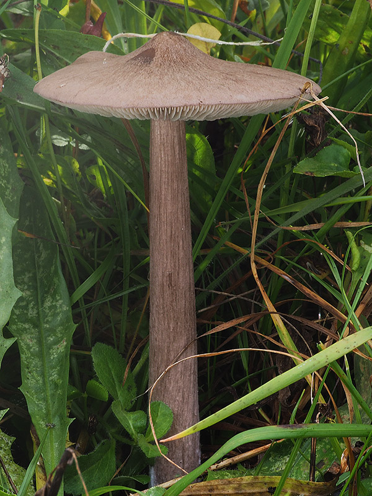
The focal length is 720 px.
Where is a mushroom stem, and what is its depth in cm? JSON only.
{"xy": [172, 293], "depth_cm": 21.3}
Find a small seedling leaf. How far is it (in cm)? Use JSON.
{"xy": [113, 374], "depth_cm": 20.8}
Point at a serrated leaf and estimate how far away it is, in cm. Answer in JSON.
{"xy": [43, 326], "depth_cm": 21.3}
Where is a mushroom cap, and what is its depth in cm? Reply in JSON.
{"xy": [170, 84], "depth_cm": 18.2}
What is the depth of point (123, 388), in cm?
20.7
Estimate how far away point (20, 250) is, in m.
0.22
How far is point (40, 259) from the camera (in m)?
0.22
